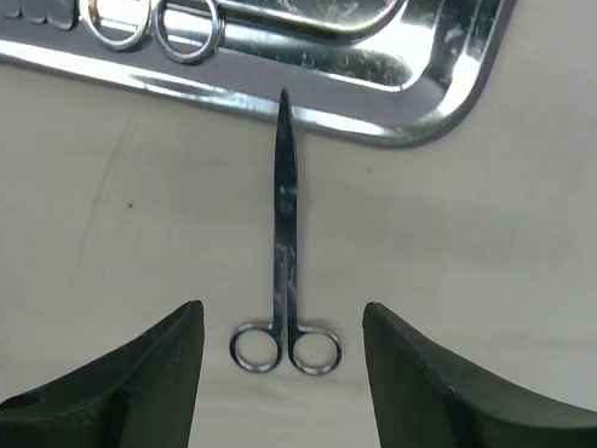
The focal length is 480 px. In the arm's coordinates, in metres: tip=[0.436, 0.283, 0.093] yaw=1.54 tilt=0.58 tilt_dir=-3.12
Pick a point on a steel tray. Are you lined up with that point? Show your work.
Steel tray: pixel (380, 45)
Going straight down, the gripper lands at: (289, 249)
Error right in the picture ≈ 0.036 m
Error up in the picture ≈ 0.085 m
Picture right, in the arm's axes = (cos(yaw), sin(yaw)) = (cos(1.54), sin(1.54)) = (0.031, 1.000)
Picture up, in the arm's axes = (-sin(yaw), cos(yaw)) = (-1.000, 0.031)
Move = error right × picture right + error up × picture up = 0.036 × (0.031, 1.000) + 0.085 × (-1.000, 0.031) = (-0.084, 0.039) m
Target = tip + move = (0.436, 0.283) + (-0.084, 0.039) = (0.352, 0.322) m
Length of the move = √((-0.084)² + 0.039²) = 0.093 m
Lined up (within 0.02 m)? 0.093 ≥ 0.02, so no
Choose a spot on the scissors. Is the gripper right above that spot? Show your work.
Scissors: pixel (286, 178)
Going straight down, the gripper lands at: (289, 249)
Error right in the picture ≈ -0.001 m
Error up in the picture ≈ 0.032 m
Picture right, in the arm's axes = (cos(yaw), sin(yaw)) = (cos(1.54), sin(1.54)) = (0.031, 1.000)
Picture up, in the arm's axes = (-sin(yaw), cos(yaw)) = (-1.000, 0.031)
Move = error right × picture right + error up × picture up = -0.001 × (0.031, 1.000) + 0.032 × (-1.000, 0.031) = (-0.032, 0.000) m
Target = tip + move = (0.436, 0.283) + (-0.032, 0.000) = (0.404, 0.283) m
Length of the move = √((-0.032)² + 0.000²) = 0.032 m
Lined up (within 0.02 m)? 0.032 ≥ 0.02, so no
